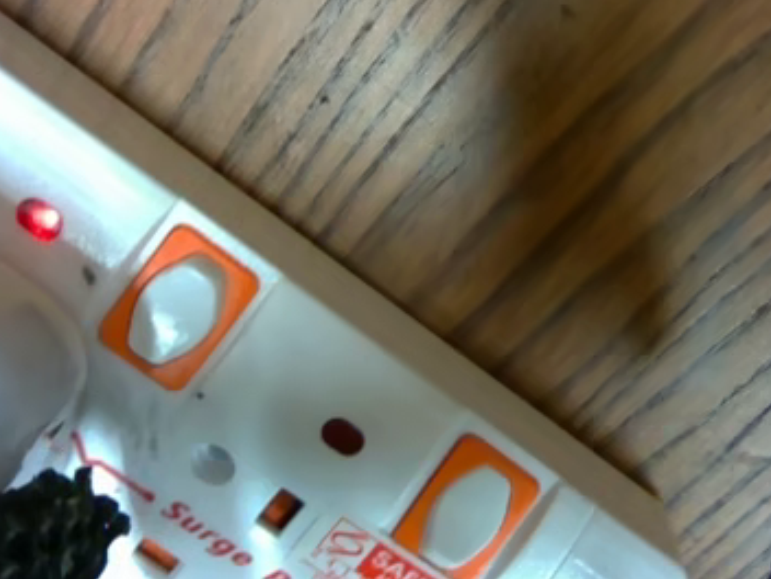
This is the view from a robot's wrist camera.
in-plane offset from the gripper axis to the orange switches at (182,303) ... 39 mm left and 20 mm up
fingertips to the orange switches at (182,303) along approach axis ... 22 mm
